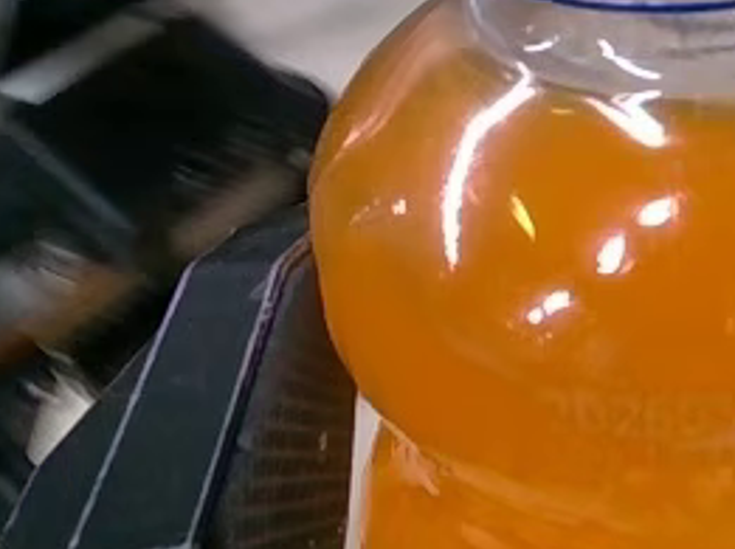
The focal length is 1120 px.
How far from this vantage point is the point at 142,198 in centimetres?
15.0

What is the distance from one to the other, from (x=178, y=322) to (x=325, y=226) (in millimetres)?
13

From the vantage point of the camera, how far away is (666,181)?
0.07m

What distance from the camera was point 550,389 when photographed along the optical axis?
74mm

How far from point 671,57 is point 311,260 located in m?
0.03

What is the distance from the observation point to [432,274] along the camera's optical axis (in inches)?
2.97

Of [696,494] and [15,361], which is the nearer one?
[696,494]

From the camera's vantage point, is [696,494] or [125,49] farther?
[125,49]

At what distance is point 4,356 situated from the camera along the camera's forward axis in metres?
0.15

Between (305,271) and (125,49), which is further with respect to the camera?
(125,49)

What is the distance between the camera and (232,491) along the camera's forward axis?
0.07m

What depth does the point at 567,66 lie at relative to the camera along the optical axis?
0.230ft

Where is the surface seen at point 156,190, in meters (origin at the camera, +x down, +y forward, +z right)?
(-0.011, 0.150, -0.027)

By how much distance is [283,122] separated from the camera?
0.529 feet

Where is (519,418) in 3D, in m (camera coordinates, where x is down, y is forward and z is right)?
(0.010, 0.076, 0.010)

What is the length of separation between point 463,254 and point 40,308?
8.6 centimetres

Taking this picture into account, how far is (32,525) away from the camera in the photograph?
0.07m

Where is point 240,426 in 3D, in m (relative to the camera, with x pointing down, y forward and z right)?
(0.009, 0.069, -0.007)
